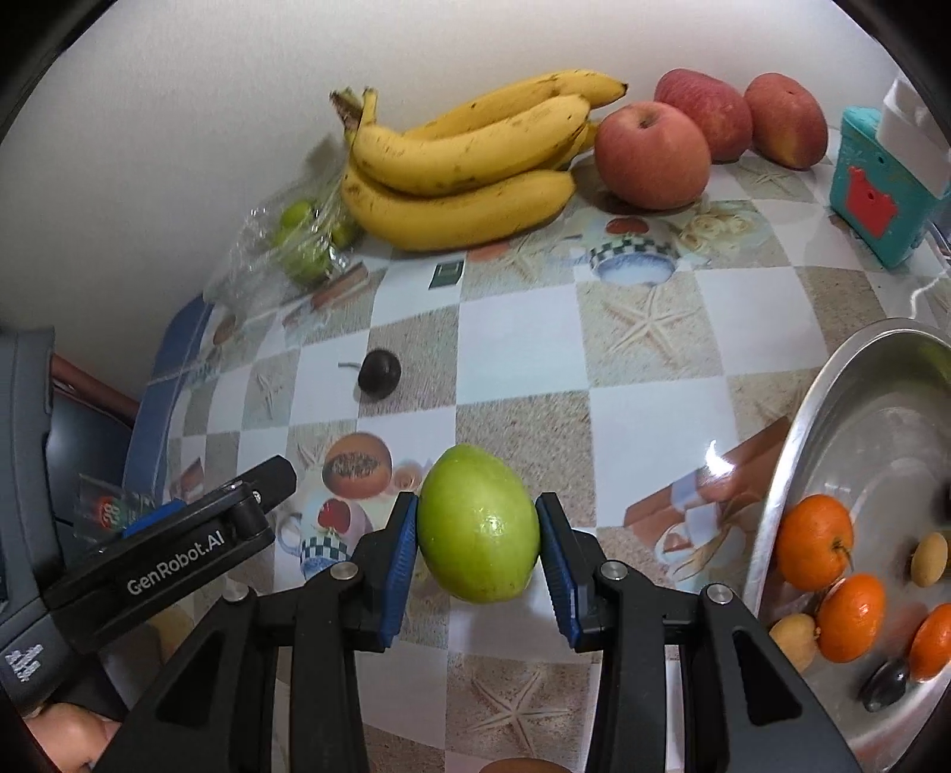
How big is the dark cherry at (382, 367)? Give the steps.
Physical span ≈ 2.9 cm
Opposite edges: (368, 397), (391, 350)
Apparent span = √((391 − 368)² + (397 − 350)²) = 52 px
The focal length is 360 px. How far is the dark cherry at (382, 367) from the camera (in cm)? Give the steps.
Distance from the camera = focal length × physical span ÷ apparent span = 360 × 2.9 ÷ 52 = 20.1 cm
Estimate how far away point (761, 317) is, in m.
0.133
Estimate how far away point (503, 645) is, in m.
0.134
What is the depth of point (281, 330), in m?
0.277
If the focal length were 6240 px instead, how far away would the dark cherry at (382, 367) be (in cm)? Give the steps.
Distance from the camera = focal length × physical span ÷ apparent span = 6240 × 2.9 ÷ 52 = 348.0 cm
